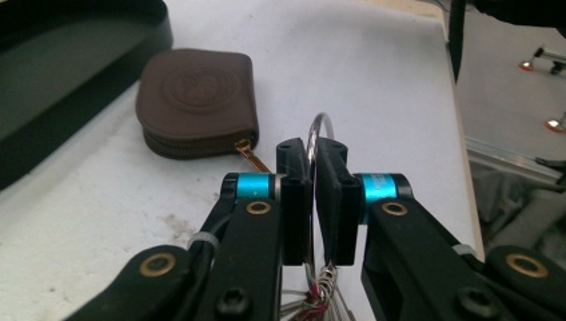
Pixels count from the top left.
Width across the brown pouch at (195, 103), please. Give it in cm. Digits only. 8.3
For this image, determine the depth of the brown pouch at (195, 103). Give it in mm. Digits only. 204
